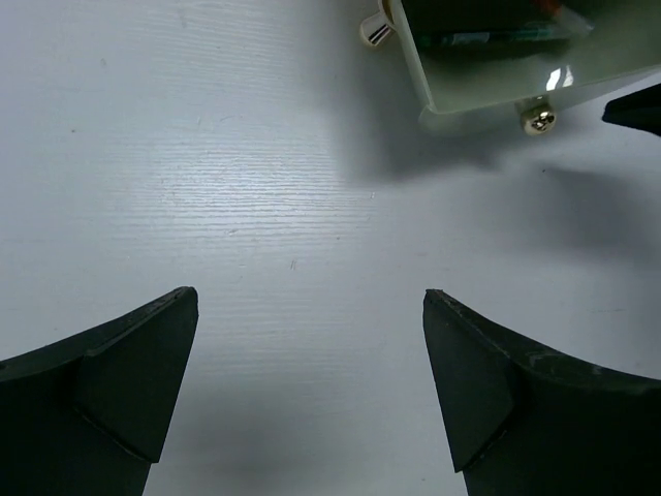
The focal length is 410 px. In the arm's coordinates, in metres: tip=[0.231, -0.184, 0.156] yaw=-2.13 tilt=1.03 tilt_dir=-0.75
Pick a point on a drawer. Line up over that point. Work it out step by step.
Drawer: at (496, 87)
Where the gripper would land: (256, 299)
Offset right in the image ≈ 0.196 m
Offset up in the image ≈ 0.179 m
Image right, in the arm's axes = (cos(yaw), sin(yaw)) = (cos(-2.13), sin(-2.13)) = (-0.531, -0.848)
Image up, in the arm's axes = (-sin(yaw), cos(yaw)) = (0.848, -0.531)
Move = offset right × image right + offset up × image up = 0.196 × (-0.531, -0.848) + 0.179 × (0.848, -0.531) = (0.048, -0.261) m
New position = tip + move = (0.231, -0.184) + (0.048, -0.261) = (0.279, -0.445) m
Length of the move = √(0.048² + (-0.261)²) = 0.265 m
Lined up before moving (within 0.02 m)? 0.265 ≥ 0.02, so no
